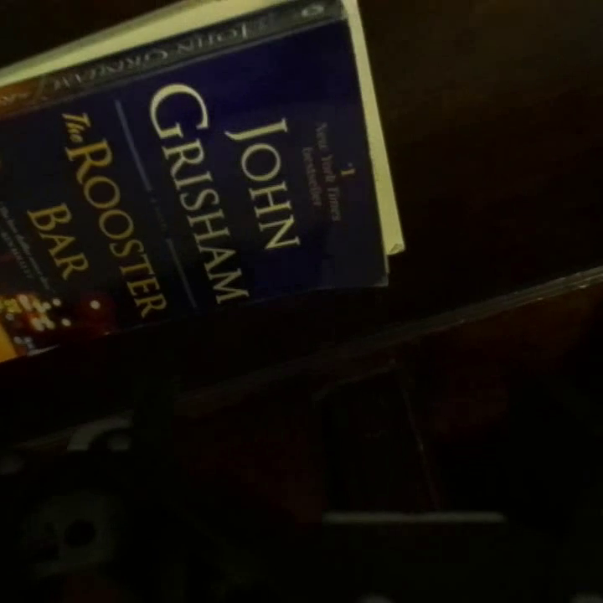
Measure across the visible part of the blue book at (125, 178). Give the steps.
Actual span ~ 12.5 cm
Opposite edges: (96, 34), (155, 321)
Apparent span = sqrt((155 - 96)**2 + (321 - 34)**2) = 293 px
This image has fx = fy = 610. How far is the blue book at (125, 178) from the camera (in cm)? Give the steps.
Distance = focal length * actual span / apparent span = 610 * 12.5 / 293 = 26.0 cm
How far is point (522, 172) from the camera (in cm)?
29.2
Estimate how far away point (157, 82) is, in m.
0.224
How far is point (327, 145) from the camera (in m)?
0.241
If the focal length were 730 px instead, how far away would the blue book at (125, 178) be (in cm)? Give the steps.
Distance = focal length * actual span / apparent span = 730 * 12.5 / 293 = 31.1 cm
